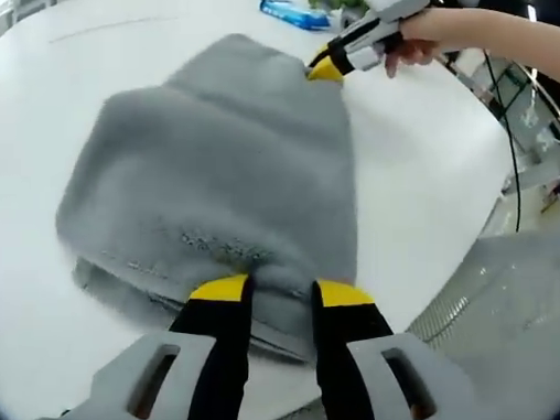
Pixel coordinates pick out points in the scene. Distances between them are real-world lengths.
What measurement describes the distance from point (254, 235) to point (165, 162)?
7.2 centimetres

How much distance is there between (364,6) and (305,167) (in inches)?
20.16

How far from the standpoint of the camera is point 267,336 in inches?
4.17

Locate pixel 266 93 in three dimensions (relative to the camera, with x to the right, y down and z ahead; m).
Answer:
(-0.013, -0.111, 0.203)

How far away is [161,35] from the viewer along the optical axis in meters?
0.254

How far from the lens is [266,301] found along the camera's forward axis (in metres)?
0.115

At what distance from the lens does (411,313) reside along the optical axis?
5.79 inches

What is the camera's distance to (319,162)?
179 mm

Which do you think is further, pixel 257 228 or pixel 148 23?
pixel 148 23

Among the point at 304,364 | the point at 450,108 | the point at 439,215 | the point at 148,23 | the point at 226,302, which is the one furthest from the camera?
the point at 450,108

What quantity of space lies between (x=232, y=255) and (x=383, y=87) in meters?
0.390

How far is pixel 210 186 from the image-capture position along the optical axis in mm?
138

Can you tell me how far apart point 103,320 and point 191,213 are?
0.281 ft

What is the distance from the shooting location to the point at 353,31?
0.699 ft

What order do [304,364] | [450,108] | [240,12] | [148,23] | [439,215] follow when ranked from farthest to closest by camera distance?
[450,108] > [240,12] > [148,23] > [439,215] > [304,364]

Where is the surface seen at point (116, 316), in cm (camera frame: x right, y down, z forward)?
(-8.9, 6.3, 9.6)

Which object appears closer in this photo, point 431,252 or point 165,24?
point 431,252

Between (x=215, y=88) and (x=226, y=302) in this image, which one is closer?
(x=226, y=302)

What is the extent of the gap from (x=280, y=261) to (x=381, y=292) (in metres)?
0.082

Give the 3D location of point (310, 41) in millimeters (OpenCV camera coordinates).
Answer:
(62, -334, 377)

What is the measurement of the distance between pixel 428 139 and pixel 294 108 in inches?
9.39

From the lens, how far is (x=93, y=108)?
0.509 ft

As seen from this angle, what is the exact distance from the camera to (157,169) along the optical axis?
0.130 metres
